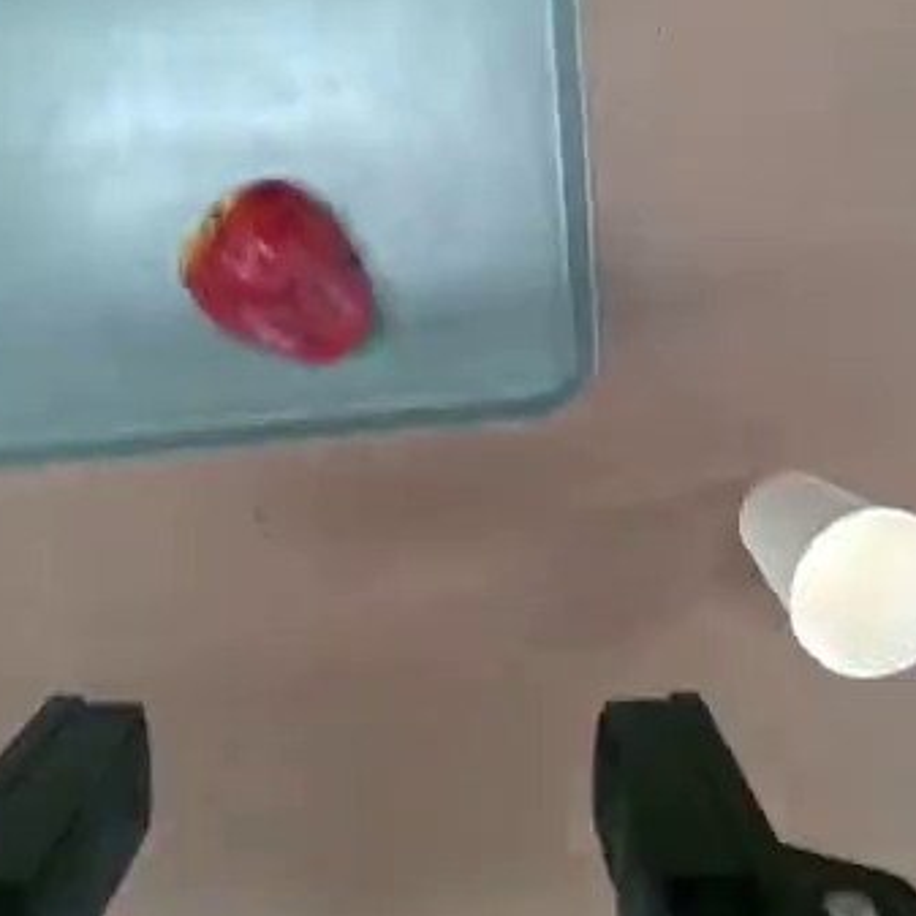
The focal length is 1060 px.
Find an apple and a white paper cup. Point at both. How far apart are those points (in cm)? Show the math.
Apple: pixel (278, 270), depth: about 45.7 cm
White paper cup: pixel (854, 580), depth: about 46.3 cm
Offset across the image: about 28.7 cm
Depth offset = 46.3 - 45.7 = 0.6 cm
Straight-line distance = sqrt(offset across the image^2 + depth offset^2) = sqrt(28.7^2 + 0.6^2) = 28.7 cm
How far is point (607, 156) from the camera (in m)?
0.52
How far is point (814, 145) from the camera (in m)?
0.53
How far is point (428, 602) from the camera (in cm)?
56.2
